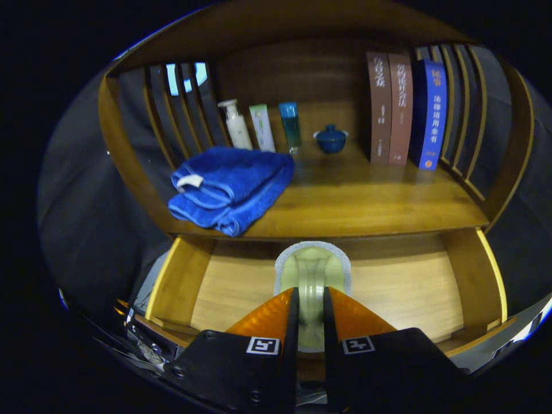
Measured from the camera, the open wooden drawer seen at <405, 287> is 22.8 cm away.
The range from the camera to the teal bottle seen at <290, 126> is 38.0 cm.
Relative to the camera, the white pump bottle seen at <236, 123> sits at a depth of 39.1 cm.
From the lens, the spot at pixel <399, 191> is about 24.4 cm away.
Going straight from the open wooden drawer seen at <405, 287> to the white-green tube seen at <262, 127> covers 46.4 cm.
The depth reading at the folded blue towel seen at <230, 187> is 24.7 cm.
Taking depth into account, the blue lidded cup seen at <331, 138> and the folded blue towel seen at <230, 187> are 23.5 cm apart.
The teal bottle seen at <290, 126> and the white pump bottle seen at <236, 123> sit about 12.4 cm from each other.
